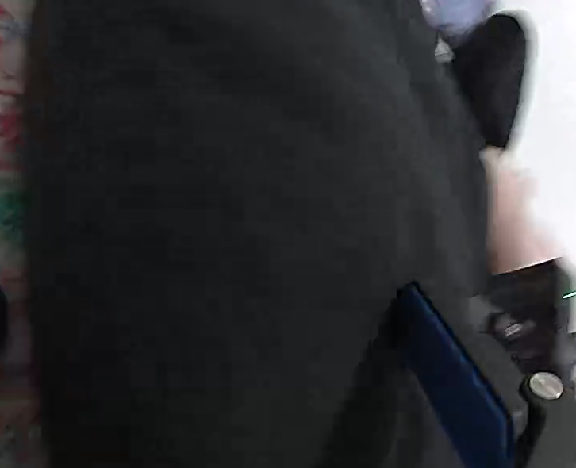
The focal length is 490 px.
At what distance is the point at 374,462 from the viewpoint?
98mm

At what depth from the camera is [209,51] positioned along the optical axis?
0.300 feet

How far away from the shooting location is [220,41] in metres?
0.092

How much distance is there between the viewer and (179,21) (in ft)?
0.296

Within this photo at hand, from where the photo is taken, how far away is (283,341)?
9.5 cm

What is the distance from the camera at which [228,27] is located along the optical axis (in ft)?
0.302

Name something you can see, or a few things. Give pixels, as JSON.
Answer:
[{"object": "large black garment", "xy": [219, 126]}]
